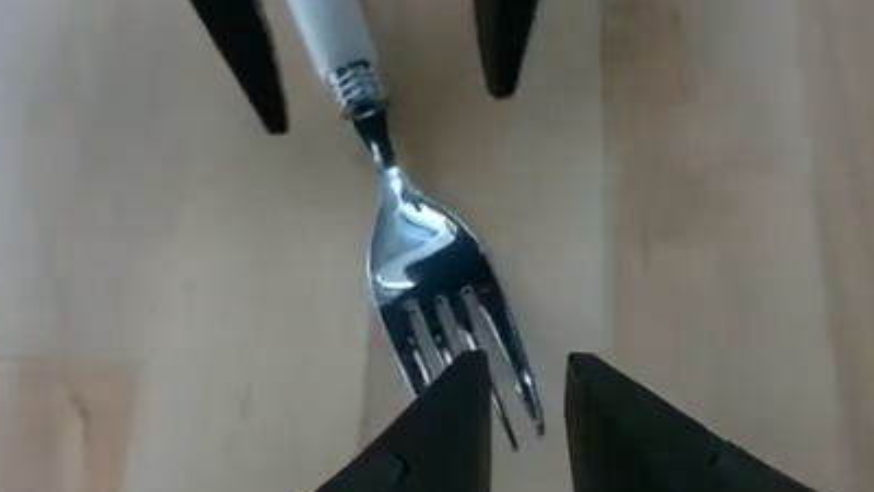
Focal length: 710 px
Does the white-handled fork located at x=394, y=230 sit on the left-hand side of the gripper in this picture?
Yes
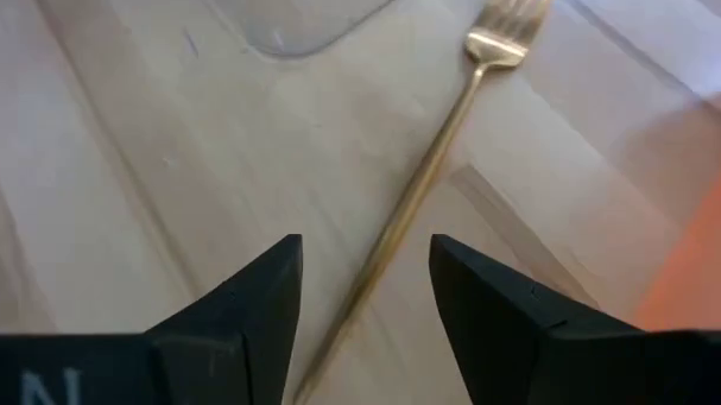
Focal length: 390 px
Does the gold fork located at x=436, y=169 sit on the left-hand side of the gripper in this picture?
No
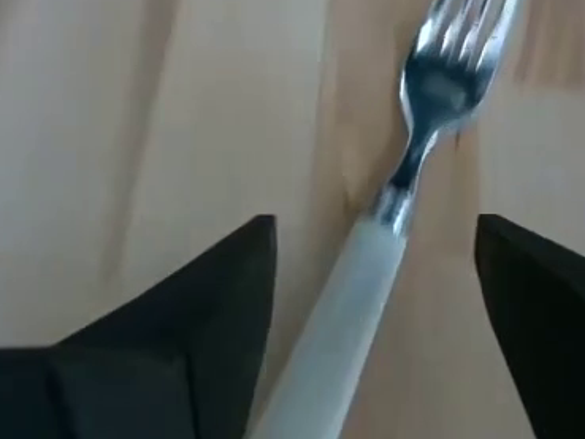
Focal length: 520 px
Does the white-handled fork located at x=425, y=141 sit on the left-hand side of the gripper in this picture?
No
